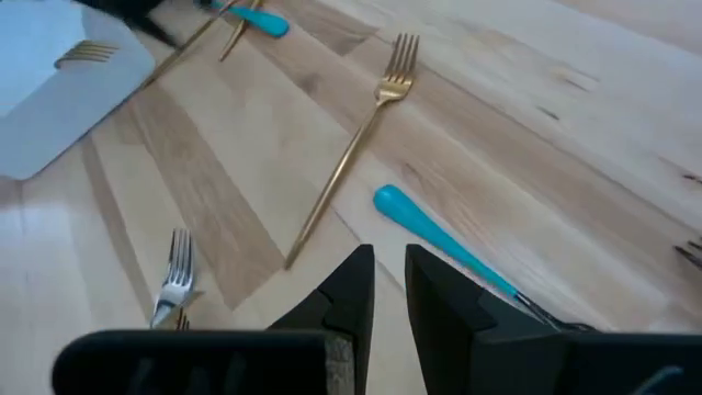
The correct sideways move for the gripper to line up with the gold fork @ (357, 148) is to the left.
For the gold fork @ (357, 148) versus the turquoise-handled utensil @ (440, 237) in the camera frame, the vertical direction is up.
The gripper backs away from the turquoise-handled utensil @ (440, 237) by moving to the left.
